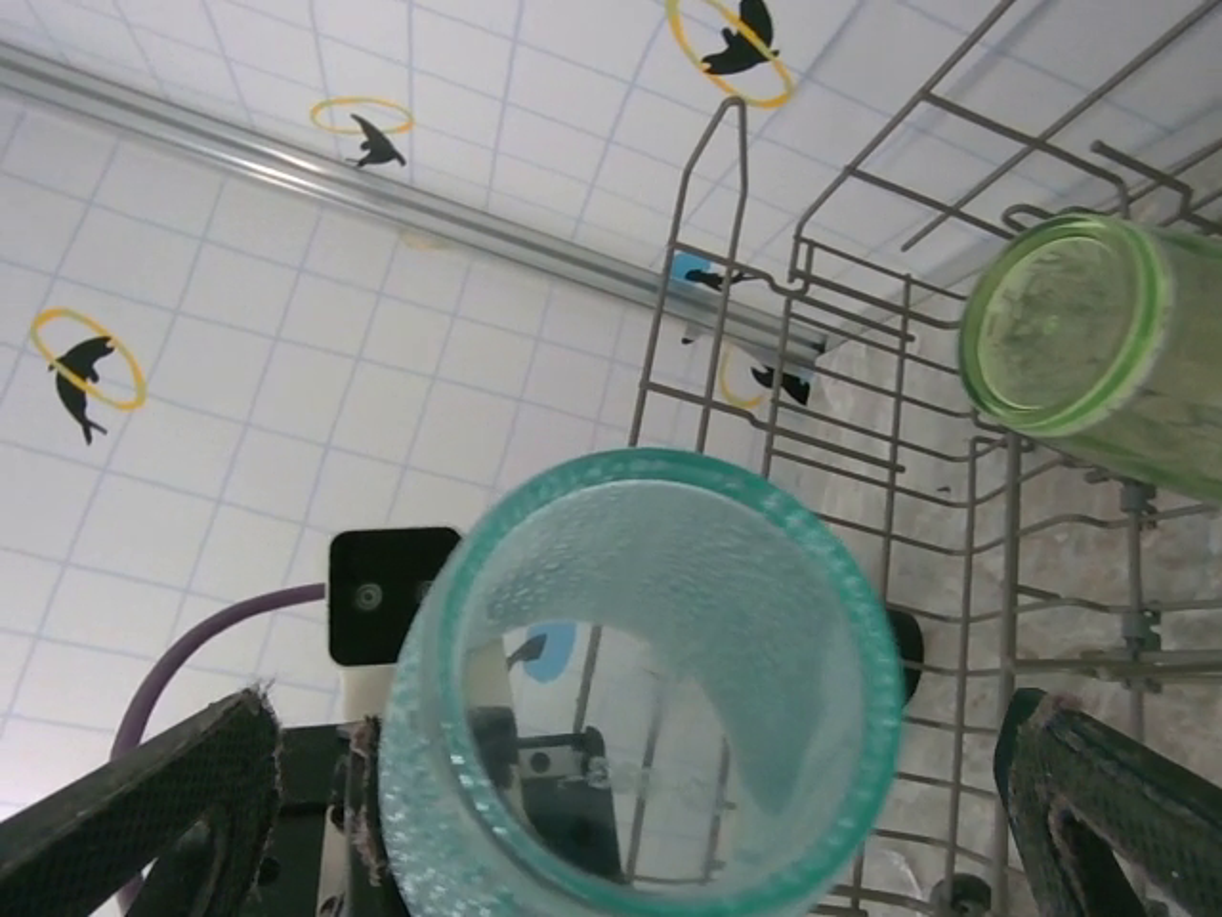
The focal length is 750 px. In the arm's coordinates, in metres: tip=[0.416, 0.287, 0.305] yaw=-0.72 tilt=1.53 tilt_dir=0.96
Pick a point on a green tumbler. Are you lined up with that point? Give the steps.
Green tumbler: at (1100, 342)
Where the gripper would land if lowered vertically: right of the picture
Error right in the picture ≈ 0.044 m (as if seen from straight overhead; perspective puts the point's pixel left of the landing spot)
Error up in the picture ≈ 0.117 m
Picture right, in the arm's axes = (cos(yaw), sin(yaw)) = (cos(-0.72), sin(-0.72)) = (0.752, -0.659)
Picture up, in the arm's axes = (-sin(yaw), cos(yaw)) = (0.659, 0.752)
Move = error right × picture right + error up × picture up = 0.044 × (0.752, -0.659) + 0.117 × (0.659, 0.752) = (0.110, 0.059) m
New position = tip + move = (0.416, 0.287) + (0.110, 0.059) = (0.526, 0.346) m
Distance to move = √(0.110² + 0.059²) = 0.125 m
Lined up (within 0.02 m)? 0.125 ≥ 0.02, so no
